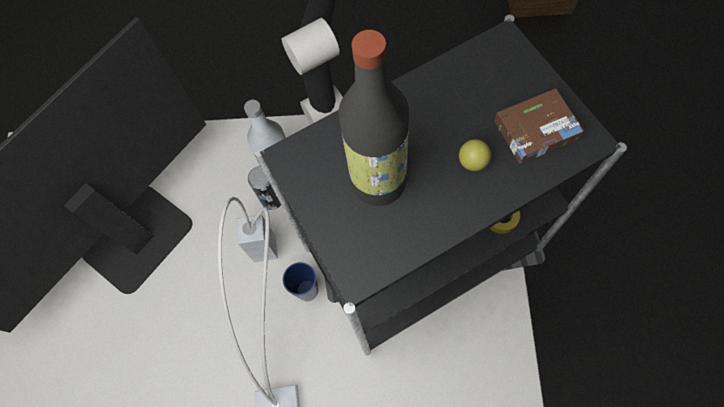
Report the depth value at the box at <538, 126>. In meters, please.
roughly 0.76 m

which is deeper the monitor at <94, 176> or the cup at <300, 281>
the cup

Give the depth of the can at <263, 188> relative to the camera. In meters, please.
roughly 1.17 m

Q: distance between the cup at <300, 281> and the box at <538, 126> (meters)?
roughly 0.65 m

